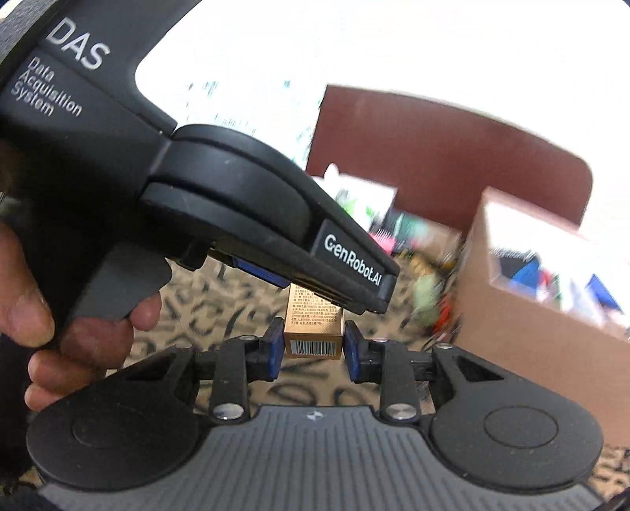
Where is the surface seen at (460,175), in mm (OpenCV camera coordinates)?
(215, -128, 393)

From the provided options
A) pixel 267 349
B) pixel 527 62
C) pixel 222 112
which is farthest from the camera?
pixel 222 112

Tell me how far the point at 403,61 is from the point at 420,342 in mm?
444

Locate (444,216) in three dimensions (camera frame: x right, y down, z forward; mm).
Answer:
(199, -70, 429)

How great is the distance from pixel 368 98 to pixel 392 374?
1.555ft

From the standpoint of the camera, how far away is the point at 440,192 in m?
0.420

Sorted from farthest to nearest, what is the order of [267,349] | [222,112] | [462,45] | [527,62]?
[222,112], [462,45], [527,62], [267,349]

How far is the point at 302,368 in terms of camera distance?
0.726ft

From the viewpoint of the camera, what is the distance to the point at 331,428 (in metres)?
0.053

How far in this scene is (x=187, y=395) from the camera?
72 mm

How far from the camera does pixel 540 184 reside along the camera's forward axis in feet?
1.051

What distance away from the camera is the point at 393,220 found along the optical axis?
41.7 cm

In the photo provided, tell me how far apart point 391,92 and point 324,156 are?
0.174 m

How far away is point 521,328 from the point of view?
14.6 centimetres

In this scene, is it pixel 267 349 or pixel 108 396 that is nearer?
pixel 108 396

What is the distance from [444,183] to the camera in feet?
1.349

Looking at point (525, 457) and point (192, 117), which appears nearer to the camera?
point (525, 457)

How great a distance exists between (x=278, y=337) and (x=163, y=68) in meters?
1.091

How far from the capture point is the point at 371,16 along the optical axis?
0.390 m

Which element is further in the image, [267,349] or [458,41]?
[458,41]

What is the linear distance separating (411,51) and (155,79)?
923mm

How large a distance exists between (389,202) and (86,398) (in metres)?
0.466

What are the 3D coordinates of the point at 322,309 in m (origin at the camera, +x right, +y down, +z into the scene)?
(0.002, 0.021, 0.130)
